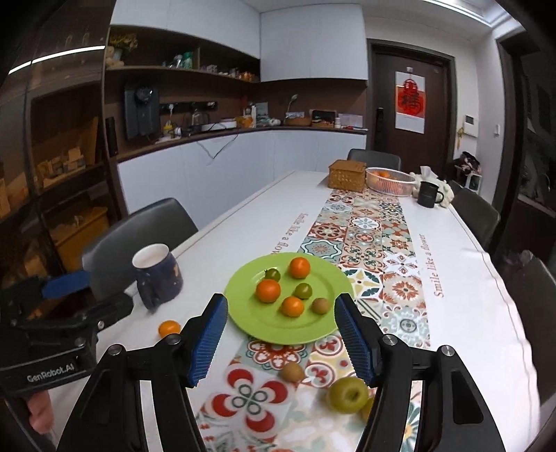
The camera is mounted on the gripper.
range the green plate @ (x=264, y=330) to the green apple @ (x=347, y=395) = 15 cm
nearest to cam (pixel (x=334, y=135)|the colorful cloth @ (x=365, y=236)) = the colorful cloth @ (x=365, y=236)
depth of the small brown fruit @ (x=292, y=370) = 23 cm
sensor-to-green apple @ (x=347, y=395) distance = 18 cm
the green plate @ (x=264, y=330) z distance from camera = 29 cm
